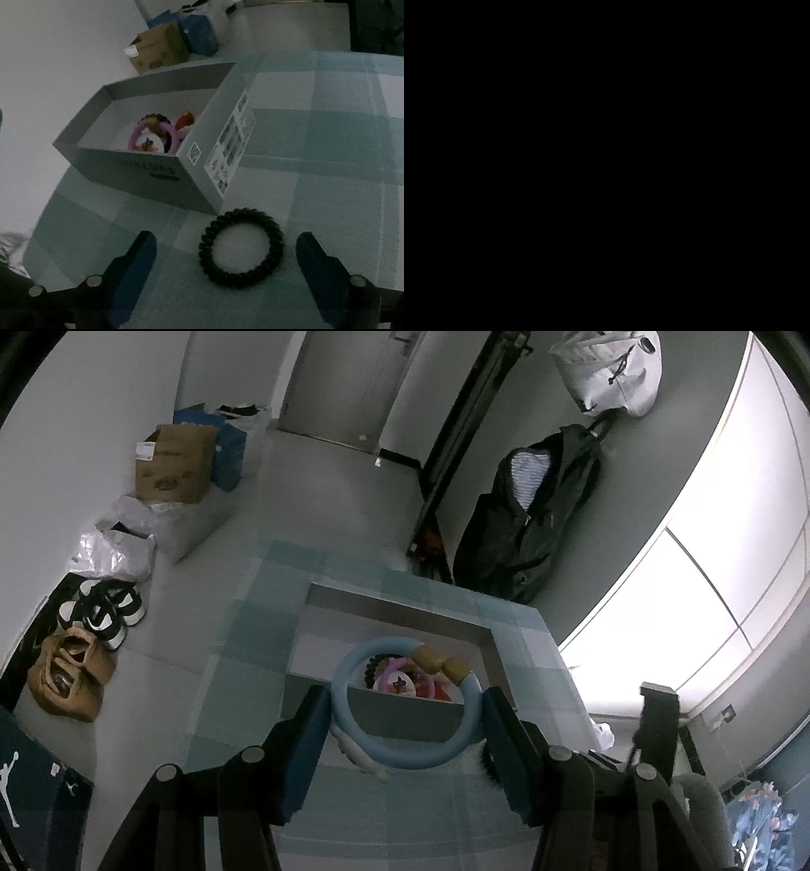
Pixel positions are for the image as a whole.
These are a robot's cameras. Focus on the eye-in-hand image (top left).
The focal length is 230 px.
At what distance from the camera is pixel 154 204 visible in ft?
0.588

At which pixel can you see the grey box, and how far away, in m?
(156, 172), 0.133 m

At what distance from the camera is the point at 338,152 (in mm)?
142

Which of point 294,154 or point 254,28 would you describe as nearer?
point 294,154

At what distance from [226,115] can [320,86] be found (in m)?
0.122

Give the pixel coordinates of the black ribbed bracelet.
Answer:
(241, 246)

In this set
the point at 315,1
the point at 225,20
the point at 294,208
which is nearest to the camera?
the point at 294,208

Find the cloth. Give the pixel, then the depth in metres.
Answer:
(348, 212), 0.113 metres

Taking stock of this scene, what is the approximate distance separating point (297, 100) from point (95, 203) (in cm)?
22.5

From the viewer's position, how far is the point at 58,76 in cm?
81.9

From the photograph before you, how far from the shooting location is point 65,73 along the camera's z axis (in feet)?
2.768

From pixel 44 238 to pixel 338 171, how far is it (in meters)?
0.311

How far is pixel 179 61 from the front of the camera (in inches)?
41.78

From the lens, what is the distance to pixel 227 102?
14.6cm

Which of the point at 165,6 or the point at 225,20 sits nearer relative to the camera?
the point at 165,6

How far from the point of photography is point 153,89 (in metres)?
0.219

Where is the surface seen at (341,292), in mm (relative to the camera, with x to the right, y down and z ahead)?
(45, 42, 55)

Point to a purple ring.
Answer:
(153, 136)

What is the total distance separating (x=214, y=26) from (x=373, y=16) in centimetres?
124.5

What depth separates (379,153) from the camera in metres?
0.126

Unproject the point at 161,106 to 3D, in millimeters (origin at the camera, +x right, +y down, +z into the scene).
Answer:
(-45, -61, 234)
